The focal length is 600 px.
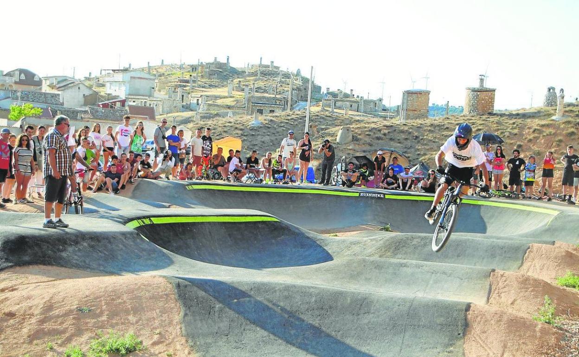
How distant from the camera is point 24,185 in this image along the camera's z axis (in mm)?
13117

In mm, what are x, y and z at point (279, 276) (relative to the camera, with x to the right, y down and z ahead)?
(-174, 1636, 9945)

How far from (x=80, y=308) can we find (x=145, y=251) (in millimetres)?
2862

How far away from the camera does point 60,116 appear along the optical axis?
29.3ft

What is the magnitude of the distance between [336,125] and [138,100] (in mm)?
35519

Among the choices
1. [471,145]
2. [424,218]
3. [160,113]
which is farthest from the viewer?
[160,113]

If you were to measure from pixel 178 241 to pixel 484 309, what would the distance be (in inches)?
240

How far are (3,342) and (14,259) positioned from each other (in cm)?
185

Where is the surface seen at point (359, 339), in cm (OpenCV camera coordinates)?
(87, 200, 739)

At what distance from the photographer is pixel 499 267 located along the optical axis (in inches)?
471

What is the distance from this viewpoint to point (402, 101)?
50906 millimetres

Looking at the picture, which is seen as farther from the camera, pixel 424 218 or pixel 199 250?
pixel 424 218

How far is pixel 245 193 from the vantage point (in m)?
18.5

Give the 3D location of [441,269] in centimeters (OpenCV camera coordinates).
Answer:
(254, 152, 995)

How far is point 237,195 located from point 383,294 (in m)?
10.8

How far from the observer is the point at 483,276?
9562 millimetres

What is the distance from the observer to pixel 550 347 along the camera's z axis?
24.6 ft

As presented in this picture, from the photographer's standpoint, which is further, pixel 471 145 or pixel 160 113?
pixel 160 113

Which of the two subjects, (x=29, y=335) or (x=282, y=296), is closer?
(x=29, y=335)

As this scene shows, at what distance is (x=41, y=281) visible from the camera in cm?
730

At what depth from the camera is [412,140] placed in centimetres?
4344

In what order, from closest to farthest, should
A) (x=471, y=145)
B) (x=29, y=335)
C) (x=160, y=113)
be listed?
(x=29, y=335) → (x=471, y=145) → (x=160, y=113)

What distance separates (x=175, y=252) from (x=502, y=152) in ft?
40.9
